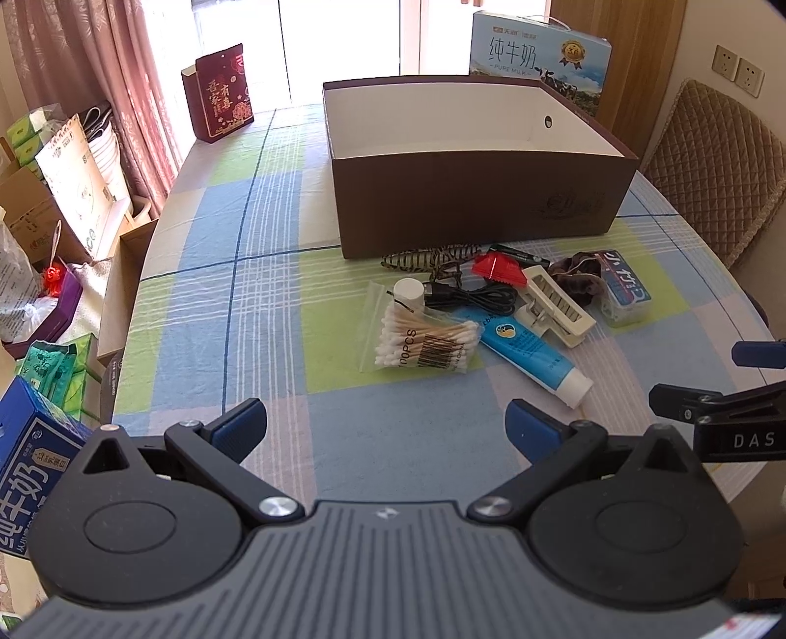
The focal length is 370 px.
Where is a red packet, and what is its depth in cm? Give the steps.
Position in the image: (499, 268)
Endpoints: (474, 261), (524, 274)
Apparent size = √((524 - 474)² + (274 - 261)²) = 52 px
Physical size ≈ 4.8 cm
Distance from the camera = focal length × physical size / apparent size = 370 × 4.8 / 52 = 34.2 cm
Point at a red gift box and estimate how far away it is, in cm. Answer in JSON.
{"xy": [219, 94], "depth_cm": 50.0}
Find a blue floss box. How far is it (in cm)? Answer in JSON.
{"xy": [627, 290], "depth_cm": 30.8}
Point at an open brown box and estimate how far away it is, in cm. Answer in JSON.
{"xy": [472, 197], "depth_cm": 32.9}
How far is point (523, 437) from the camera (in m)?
0.113
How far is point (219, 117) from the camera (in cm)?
53.3
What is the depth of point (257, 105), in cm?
147.6
